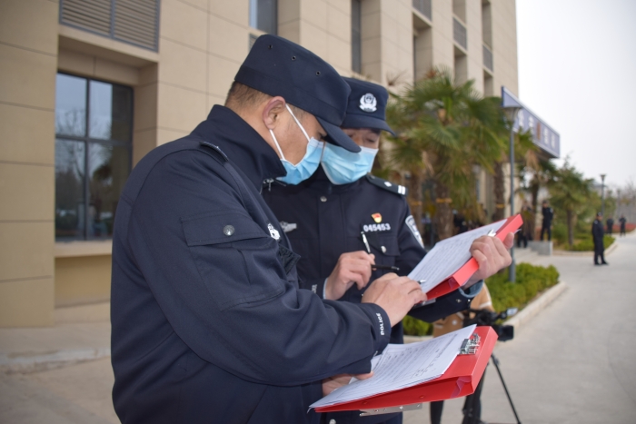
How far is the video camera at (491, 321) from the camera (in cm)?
290.0
